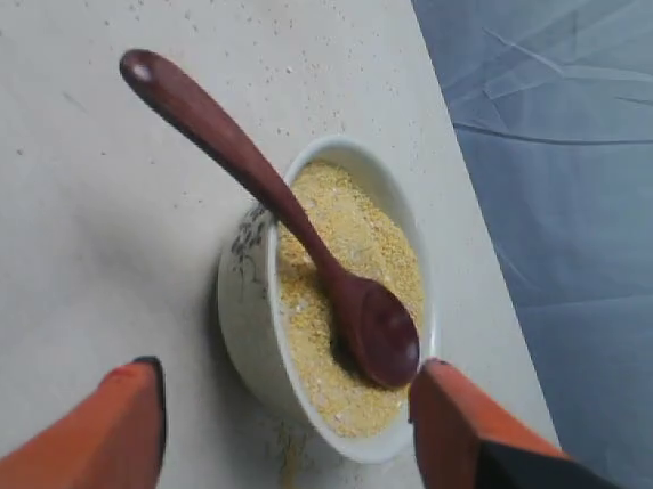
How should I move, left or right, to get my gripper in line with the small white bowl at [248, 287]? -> left
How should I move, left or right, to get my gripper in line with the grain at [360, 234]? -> right
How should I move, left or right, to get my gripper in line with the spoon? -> right
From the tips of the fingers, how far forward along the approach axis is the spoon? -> 3.9 in
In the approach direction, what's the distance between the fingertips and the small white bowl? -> 2.7 in
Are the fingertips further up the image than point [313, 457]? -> yes
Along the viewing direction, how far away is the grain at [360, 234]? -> 9.6 in
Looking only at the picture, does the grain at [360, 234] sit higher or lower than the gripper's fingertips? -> higher
